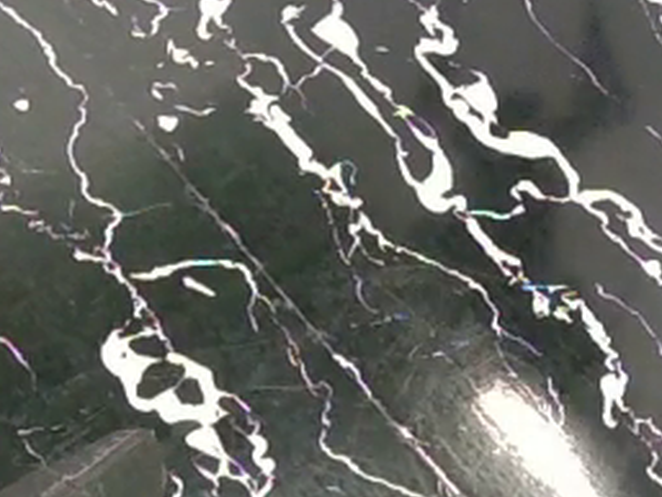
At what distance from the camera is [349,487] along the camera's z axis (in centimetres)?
32.7

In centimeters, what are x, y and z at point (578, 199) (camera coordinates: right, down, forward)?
(9.9, -2.0, 39.7)

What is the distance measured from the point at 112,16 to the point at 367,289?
13.9cm

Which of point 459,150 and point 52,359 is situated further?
point 459,150

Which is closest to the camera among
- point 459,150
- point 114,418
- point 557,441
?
point 114,418

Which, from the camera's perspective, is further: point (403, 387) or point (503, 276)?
point (503, 276)

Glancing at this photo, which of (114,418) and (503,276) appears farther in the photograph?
(503,276)

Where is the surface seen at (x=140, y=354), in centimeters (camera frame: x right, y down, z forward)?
(-6.1, 3.5, 33.4)

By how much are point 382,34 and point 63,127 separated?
0.427ft

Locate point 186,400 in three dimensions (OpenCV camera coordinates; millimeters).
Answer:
(-46, 50, 330)

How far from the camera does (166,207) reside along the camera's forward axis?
1.180 ft

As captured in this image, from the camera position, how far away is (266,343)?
344 mm

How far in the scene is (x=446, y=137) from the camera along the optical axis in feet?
1.304

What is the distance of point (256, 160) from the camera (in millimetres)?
375

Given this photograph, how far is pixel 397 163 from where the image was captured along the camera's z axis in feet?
1.271

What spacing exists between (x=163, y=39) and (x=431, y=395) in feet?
0.543

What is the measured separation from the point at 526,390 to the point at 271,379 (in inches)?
3.60

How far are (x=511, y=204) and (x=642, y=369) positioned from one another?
0.267 ft

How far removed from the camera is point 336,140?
1.268ft

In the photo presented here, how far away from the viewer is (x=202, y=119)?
14.91 inches

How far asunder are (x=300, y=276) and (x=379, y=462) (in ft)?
0.234

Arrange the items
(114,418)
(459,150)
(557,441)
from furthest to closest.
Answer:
(459,150) > (557,441) > (114,418)

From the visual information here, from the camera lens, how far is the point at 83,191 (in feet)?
1.170
